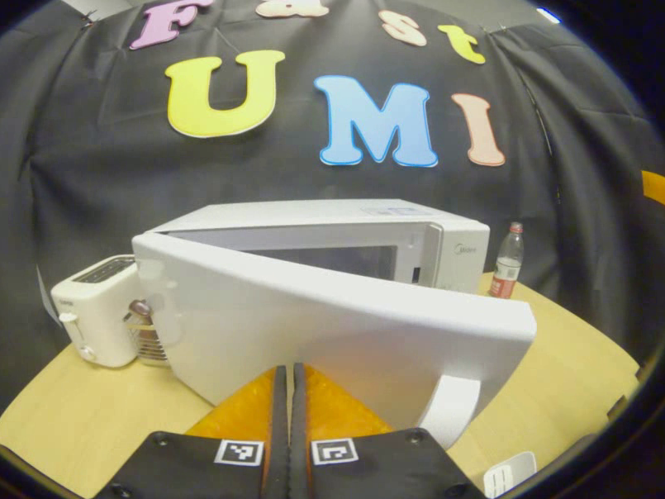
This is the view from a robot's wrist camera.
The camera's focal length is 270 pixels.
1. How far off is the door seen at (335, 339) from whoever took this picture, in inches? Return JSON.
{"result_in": 5.4}
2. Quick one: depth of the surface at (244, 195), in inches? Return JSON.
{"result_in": 25.7}
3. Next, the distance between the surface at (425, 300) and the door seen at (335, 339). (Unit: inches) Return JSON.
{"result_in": 2.1}
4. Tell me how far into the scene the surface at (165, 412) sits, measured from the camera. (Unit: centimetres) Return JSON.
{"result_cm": 25.3}
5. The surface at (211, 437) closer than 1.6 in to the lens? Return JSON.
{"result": false}
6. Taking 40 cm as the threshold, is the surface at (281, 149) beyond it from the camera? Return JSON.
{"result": true}
